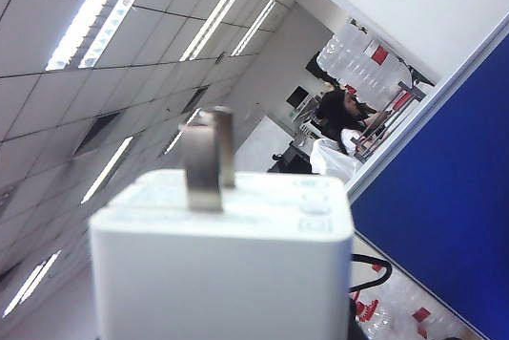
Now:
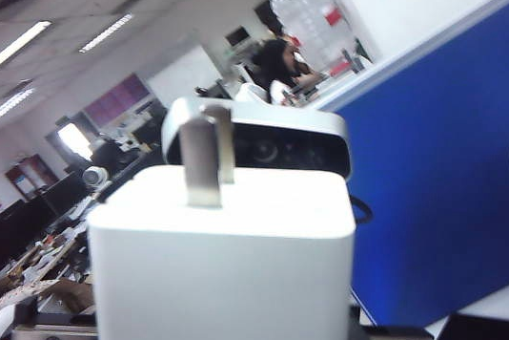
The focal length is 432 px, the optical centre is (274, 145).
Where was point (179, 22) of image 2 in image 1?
[241, 101]
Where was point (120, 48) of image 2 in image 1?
hidden
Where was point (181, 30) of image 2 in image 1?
[245, 108]
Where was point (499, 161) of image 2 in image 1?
out of view
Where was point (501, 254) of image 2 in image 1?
out of view
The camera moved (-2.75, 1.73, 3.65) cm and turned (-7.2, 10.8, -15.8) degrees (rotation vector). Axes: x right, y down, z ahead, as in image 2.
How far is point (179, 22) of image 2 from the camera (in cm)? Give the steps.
In image 1: (241, 101)
Lens distortion: small
Corrected for the turn = (241, 101) rotated by (7.2, -10.8, 15.8) degrees = (178, 24)
Shift in y = 24 - 22 = 2 px, too small to triangulate
Estimated depth ~ 530.5 cm
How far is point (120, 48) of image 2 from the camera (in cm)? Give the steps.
In image 1: hidden, so can't triangulate
Estimated depth ~ 535.9 cm
